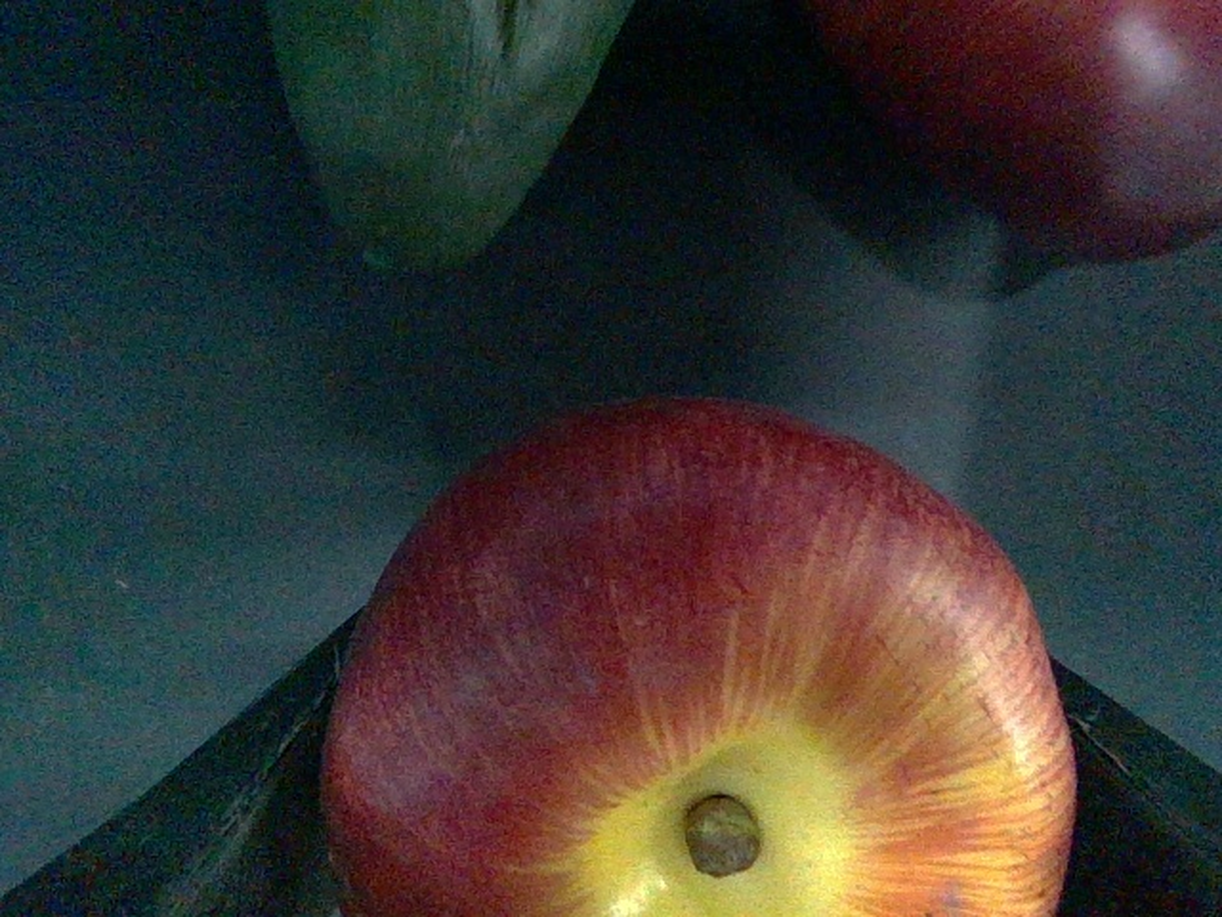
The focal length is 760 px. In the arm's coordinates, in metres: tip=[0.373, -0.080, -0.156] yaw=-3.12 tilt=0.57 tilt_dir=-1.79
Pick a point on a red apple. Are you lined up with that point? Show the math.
Red apple: at (669, 612)
Going straight down, the gripper lands at: (671, 638)
Gap right in the picture ≈ -0.009 m
Gap up in the picture ≈ 0.009 m
Picture right, in the arm's axes = (cos(yaw), sin(yaw)) = (cos(-3.12), sin(-3.12)) = (-1.000, -0.022)
Picture up, in the arm's axes = (-sin(yaw), cos(yaw)) = (0.022, -1.000)
Move = gap right * picture right + gap up * picture up = -0.009 * (-1.000, -0.022) + 0.009 * (0.022, -1.000) = (0.009, -0.009) m
Goal = tip + move = (0.373, -0.080) + (0.009, -0.009) = (0.382, -0.089) m
Distance to move = sqrt(0.009^2 + (-0.009)^2) = 0.013 m
Lined up (within 0.02 m)? 0.013 < 0.02, so yes
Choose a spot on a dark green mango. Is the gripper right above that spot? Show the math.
Dark green mango: at (430, 115)
Going straight down, the gripper lands at: (671, 638)
Gap right in the picture ≈ -0.033 m
Gap up in the picture ≈ 0.072 m
Picture right, in the arm's axes = (cos(yaw), sin(yaw)) = (cos(-3.12), sin(-3.12)) = (-1.000, -0.022)
Picture up, in the arm's axes = (-sin(yaw), cos(yaw)) = (0.022, -1.000)
Move = gap right * picture right + gap up * picture up = -0.033 * (-1.000, -0.022) + 0.072 * (0.022, -1.000) = (0.035, -0.071) m
Goal = tip + move = (0.373, -0.080) + (0.035, -0.071) = (0.408, -0.151) m
Distance to move = sqrt(0.035^2 + (-0.071)^2) = 0.079 m
Lined up (within 0.02 m)? 0.079 >= 0.02, so no
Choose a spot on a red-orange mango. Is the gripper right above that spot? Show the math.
Red-orange mango: at (1032, 115)
Going straight down, the gripper lands at: (671, 638)
Gap right in the picture ≈ 0.052 m
Gap up in the picture ≈ 0.075 m
Picture right, in the arm's axes = (cos(yaw), sin(yaw)) = (cos(-3.12), sin(-3.12)) = (-1.000, -0.022)
Picture up, in the arm's axes = (-sin(yaw), cos(yaw)) = (0.022, -1.000)
Move = gap right * picture right + gap up * picture up = 0.052 * (-1.000, -0.022) + 0.075 * (0.022, -1.000) = (-0.050, -0.076) m
Goal = tip + move = (0.373, -0.080) + (-0.050, -0.076) = (0.323, -0.156) m
Distance to move = sqrt((-0.050)^2 + (-0.076)^2) = 0.091 m
Lined up (within 0.02 m)? 0.091 >= 0.02, so no
